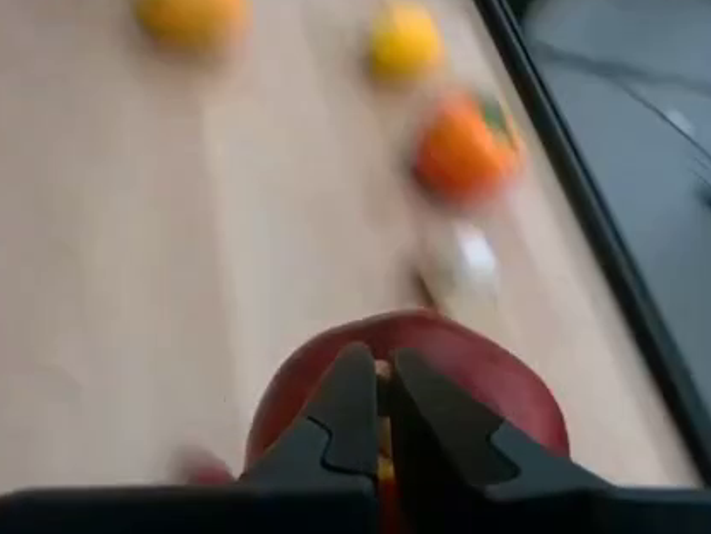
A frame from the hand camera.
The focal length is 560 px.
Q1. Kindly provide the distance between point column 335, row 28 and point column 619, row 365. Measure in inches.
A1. Between point column 335, row 28 and point column 619, row 365, the distance is 13.8 in.

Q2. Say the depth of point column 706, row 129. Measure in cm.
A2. From where the picture was taken, point column 706, row 129 is about 255.3 cm away.

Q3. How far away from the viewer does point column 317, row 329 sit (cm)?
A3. The range from the camera to point column 317, row 329 is 32.5 cm.

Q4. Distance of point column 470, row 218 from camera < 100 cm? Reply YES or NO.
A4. YES

